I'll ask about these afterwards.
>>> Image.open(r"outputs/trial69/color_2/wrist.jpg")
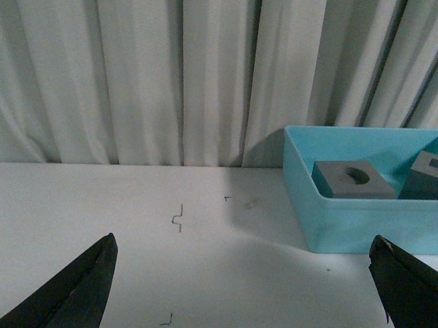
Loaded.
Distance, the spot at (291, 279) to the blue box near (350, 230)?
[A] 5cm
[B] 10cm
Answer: B
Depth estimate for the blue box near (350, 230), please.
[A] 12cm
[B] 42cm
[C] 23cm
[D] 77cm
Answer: B
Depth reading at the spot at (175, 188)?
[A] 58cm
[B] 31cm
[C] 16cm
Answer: A
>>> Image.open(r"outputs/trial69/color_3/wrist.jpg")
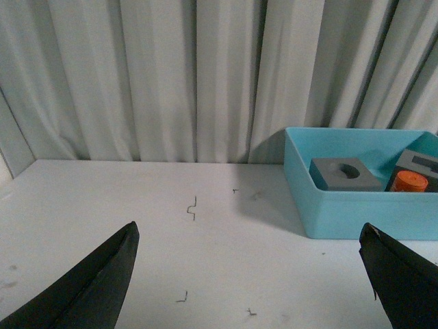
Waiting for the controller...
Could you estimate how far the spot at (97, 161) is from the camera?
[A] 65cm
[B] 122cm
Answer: A
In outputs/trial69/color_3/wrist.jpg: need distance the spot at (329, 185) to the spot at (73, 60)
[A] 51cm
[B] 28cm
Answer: A
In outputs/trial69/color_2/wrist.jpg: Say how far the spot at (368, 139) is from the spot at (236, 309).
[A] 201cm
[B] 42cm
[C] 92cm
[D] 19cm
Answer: B
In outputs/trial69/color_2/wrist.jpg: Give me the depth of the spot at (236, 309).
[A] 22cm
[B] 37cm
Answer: B
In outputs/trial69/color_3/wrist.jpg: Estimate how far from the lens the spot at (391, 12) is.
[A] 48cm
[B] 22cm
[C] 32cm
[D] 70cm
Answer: A
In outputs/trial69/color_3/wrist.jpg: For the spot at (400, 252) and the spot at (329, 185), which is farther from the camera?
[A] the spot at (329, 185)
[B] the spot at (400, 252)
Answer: A
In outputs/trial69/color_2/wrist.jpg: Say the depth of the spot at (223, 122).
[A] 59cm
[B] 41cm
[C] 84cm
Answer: A
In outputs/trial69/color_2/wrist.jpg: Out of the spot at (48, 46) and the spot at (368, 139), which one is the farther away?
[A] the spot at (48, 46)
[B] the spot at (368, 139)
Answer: B
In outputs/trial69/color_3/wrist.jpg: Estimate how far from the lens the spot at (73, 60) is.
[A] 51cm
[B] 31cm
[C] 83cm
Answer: A
